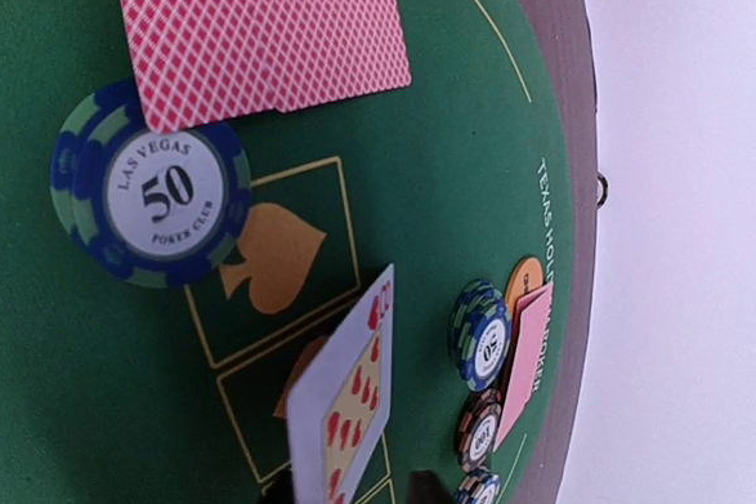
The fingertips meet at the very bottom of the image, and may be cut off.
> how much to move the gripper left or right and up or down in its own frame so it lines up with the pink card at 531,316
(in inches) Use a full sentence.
To center the pink card at 531,316 on the tool axis, the gripper moves 4.0 in to the right and 1.4 in down.
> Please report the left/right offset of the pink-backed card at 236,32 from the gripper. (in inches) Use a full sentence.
To line the gripper up with the pink-backed card at 236,32, it needs to move 1.1 in to the left.
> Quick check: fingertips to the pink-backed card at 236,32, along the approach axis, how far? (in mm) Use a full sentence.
For the fingertips to be even with the pink-backed card at 236,32, the arm must advance 37 mm.
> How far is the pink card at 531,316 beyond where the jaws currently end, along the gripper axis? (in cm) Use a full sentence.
The approach-axis offset between the TCP and the pink card at 531,316 is 13.8 cm.
